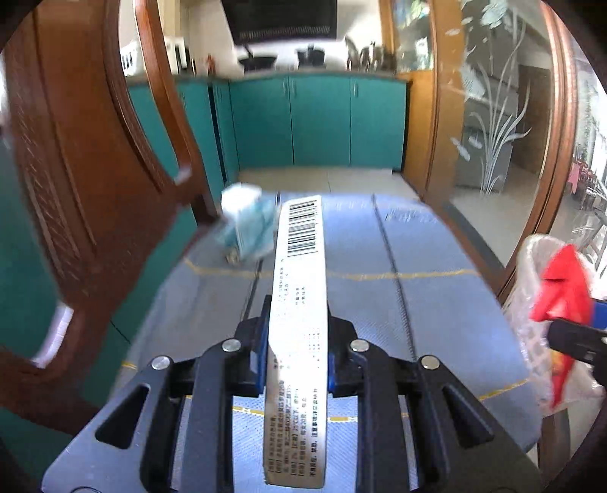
Prompt: Now find how far the long white carton seen at (299,266) is from the blue seat cushion seen at (379,284). In centimetres, please. Format: JSON
Response: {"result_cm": 17.7}

Prompt: Please tell me the depth of the blue seat cushion seen at (379,284) as seen from the camera. In centimetres, please. Format: JSON
Response: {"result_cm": 24.5}

Prompt: distance from camera to the point at (315,227)? In centimetres, please. Format: JSON
Response: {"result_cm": 10.8}

Prompt: Say the depth of the long white carton seen at (299,266). In centimetres, please. Format: JSON
Response: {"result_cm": 9.9}

